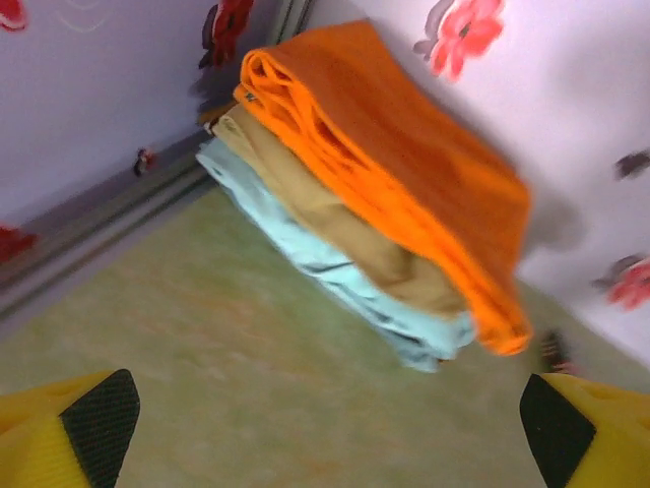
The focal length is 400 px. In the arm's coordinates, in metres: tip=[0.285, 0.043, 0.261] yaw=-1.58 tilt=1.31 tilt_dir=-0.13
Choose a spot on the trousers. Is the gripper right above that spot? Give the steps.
Trousers: at (406, 153)
Where the gripper would land: below the picture
Error right in the picture ≈ 0.126 m
Error up in the picture ≈ 0.313 m
Picture right, in the arm's axes = (cos(yaw), sin(yaw)) = (cos(-1.58), sin(-1.58)) = (-0.009, -1.000)
Picture up, in the arm's axes = (-sin(yaw), cos(yaw)) = (1.000, -0.009)
Move = error right × picture right + error up × picture up = 0.126 × (-0.009, -1.000) + 0.313 × (1.000, -0.009) = (0.312, -0.129) m
Target = tip + move = (0.285, 0.043) + (0.312, -0.129) = (0.597, -0.086) m
Distance to move = √(0.312² + (-0.129)²) = 0.338 m
Lined up (within 0.02 m)? 0.338 ≥ 0.02, so no
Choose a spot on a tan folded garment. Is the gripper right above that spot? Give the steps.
Tan folded garment: at (335, 218)
Where the gripper would land: below the picture
Error right in the picture ≈ 0.066 m
Error up in the picture ≈ 0.230 m
Picture right, in the arm's axes = (cos(yaw), sin(yaw)) = (cos(-1.58), sin(-1.58)) = (-0.009, -1.000)
Picture up, in the arm's axes = (-sin(yaw), cos(yaw)) = (1.000, -0.009)
Move = error right × picture right + error up × picture up = 0.066 × (-0.009, -1.000) + 0.230 × (1.000, -0.009) = (0.229, -0.068) m
Target = tip + move = (0.285, 0.043) + (0.229, -0.068) = (0.514, -0.025) m
Distance to move = √(0.229² + (-0.068)²) = 0.239 m
Lined up (within 0.02 m)? 0.239 ≥ 0.02, so no
